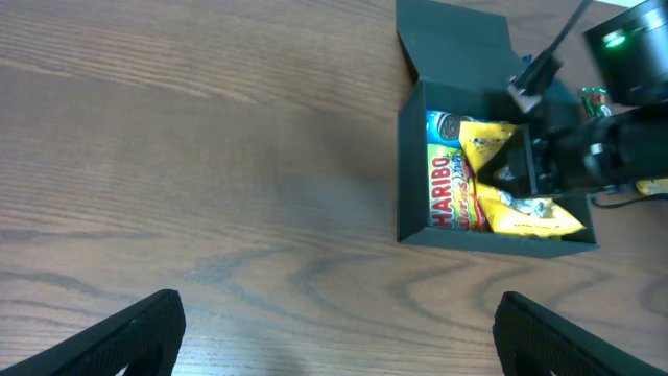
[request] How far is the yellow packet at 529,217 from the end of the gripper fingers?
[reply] I'd put it at 13.5 in.
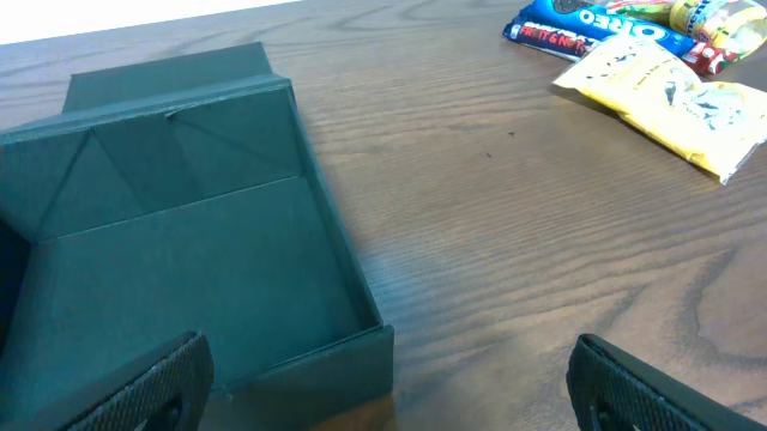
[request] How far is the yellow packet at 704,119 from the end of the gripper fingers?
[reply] I'd put it at 13.7 in.
